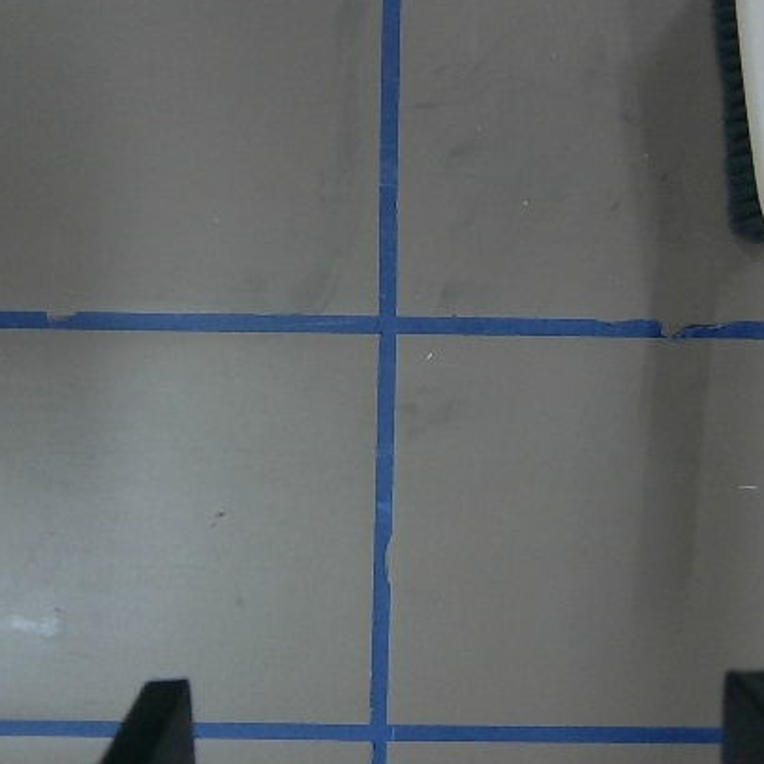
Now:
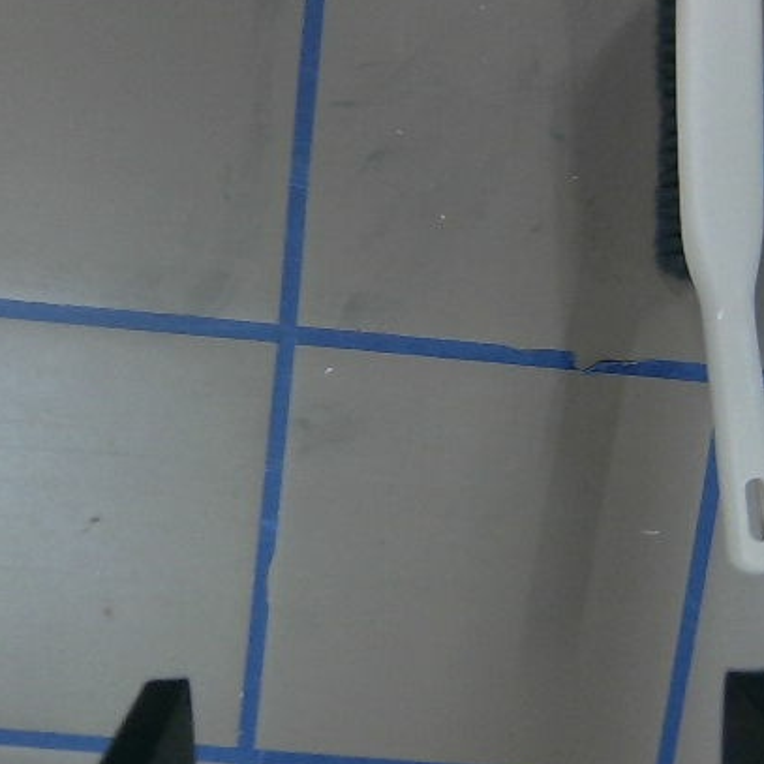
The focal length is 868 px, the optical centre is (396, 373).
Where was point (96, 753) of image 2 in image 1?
[235, 739]
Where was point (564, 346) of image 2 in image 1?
[650, 315]
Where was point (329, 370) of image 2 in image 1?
[430, 356]
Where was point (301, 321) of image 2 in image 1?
[400, 312]
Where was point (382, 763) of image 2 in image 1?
[507, 730]
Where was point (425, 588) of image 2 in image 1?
[536, 557]
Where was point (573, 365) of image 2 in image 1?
[660, 333]
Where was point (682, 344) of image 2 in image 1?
[763, 304]
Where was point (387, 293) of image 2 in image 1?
[479, 279]
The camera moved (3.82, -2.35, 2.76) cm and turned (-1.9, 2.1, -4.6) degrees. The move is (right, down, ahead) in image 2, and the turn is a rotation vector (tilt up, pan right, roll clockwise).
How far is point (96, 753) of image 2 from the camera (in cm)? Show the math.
Same point in image 1: (235, 739)
Lens distortion: small
With the camera's turn undone = (235, 739) rotated by (1.9, -2.1, 4.6) degrees = (177, 693)
Shift in x = 177 - 96 = 81 px
Pixels from centre = 177 - 396 = -219 px
Depth = (focal length · move right - pixels from centre · move ahead) / shift = (868 · 3.82 - (-219) · 2.76) / 81 = (3315.76 - (-604.44)) / 81 = 3920.2 / 81 = 48.4 cm
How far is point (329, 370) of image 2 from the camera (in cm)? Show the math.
Same point in image 1: (430, 356)
Lens distortion: small
With the camera's turn undone = (430, 356) rotated by (1.9, -2.1, 4.6) degrees = (401, 329)
Shift in x = 401 - 329 = 72 px
Pixels from centre = 401 - 396 = 5 px
Depth = (focal length · move right - pixels from centre · move ahead) / shift = (868 · 3.82 - 5 · 2.76) / 72 = (3315.76 - 13.8) / 72 = 3301.96 / 72 = 45.9 cm
